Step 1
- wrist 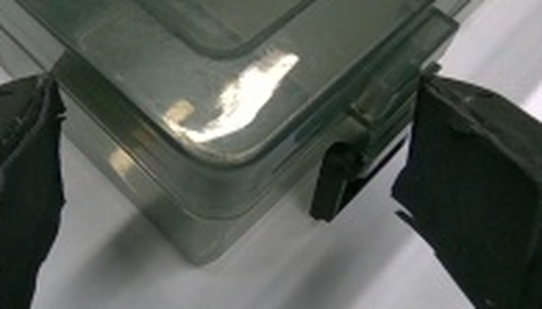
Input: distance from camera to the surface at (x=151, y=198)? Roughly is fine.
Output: approximately 0.11 m
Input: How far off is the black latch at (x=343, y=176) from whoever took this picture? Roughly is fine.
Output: approximately 0.10 m
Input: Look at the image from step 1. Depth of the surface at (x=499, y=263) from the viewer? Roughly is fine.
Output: approximately 0.08 m
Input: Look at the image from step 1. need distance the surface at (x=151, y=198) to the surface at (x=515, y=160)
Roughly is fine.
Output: approximately 0.06 m
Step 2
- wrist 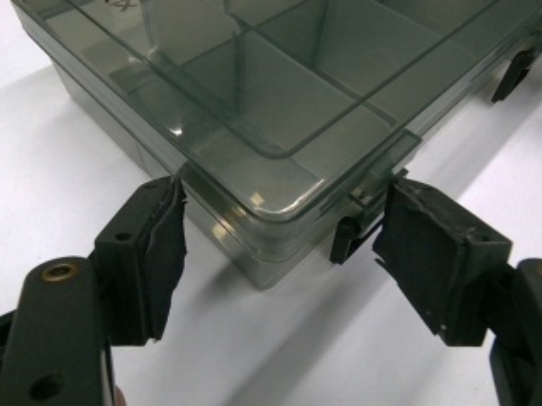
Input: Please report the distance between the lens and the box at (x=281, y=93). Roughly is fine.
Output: approximately 0.11 m
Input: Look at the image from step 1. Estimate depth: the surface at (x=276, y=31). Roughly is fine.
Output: approximately 0.09 m
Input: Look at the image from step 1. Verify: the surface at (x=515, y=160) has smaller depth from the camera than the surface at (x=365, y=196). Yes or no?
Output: yes
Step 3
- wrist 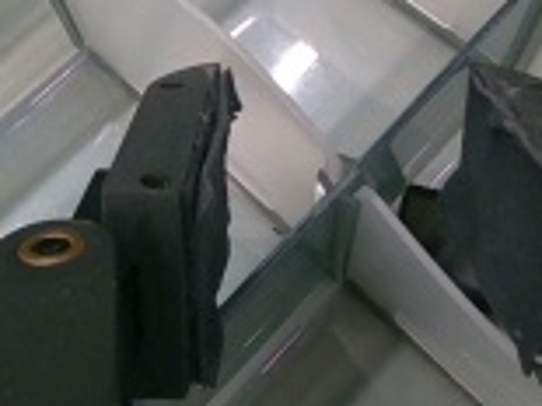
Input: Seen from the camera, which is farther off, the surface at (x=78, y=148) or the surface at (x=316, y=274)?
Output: the surface at (x=78, y=148)
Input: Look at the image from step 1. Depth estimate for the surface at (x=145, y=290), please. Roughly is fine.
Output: approximately 0.12 m
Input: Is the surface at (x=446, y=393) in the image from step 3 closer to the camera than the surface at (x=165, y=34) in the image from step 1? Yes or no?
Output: no
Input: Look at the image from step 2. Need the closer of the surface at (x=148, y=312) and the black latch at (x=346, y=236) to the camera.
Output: the surface at (x=148, y=312)
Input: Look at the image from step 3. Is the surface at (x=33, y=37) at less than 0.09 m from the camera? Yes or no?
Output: no
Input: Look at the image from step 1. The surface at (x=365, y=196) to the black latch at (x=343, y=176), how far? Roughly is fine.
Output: approximately 0.03 m
